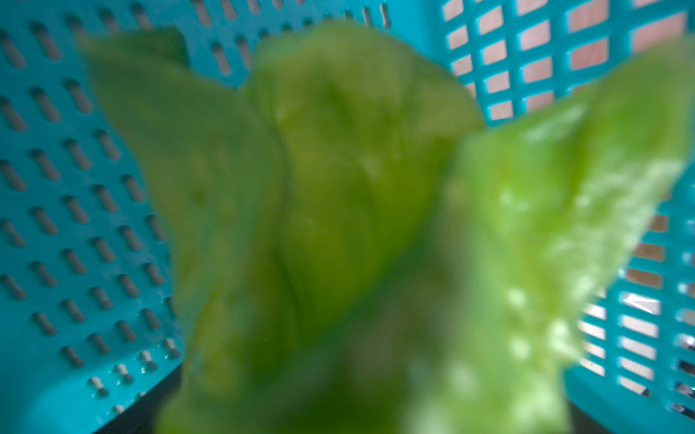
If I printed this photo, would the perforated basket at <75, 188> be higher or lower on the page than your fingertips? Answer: The perforated basket at <75, 188> is higher in the photo.
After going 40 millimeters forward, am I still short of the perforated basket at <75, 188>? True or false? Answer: False.
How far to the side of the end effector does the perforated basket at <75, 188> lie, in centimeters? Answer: To line the gripper up with the perforated basket at <75, 188>, it needs to move 9.2 centimeters left.
